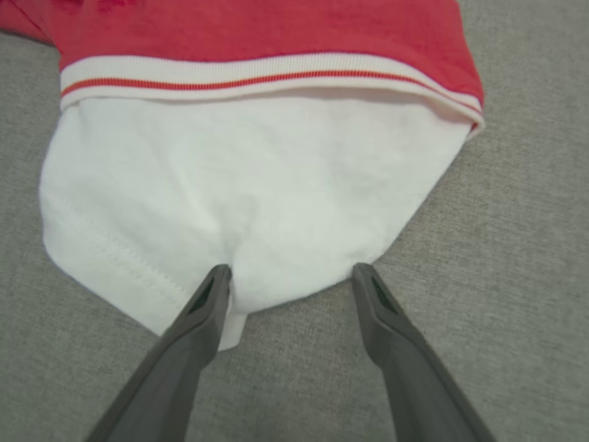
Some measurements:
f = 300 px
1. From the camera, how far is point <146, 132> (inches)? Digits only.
4
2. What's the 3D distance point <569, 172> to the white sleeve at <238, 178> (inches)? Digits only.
5
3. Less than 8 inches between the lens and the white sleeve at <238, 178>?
Yes.
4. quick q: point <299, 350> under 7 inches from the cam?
Yes.
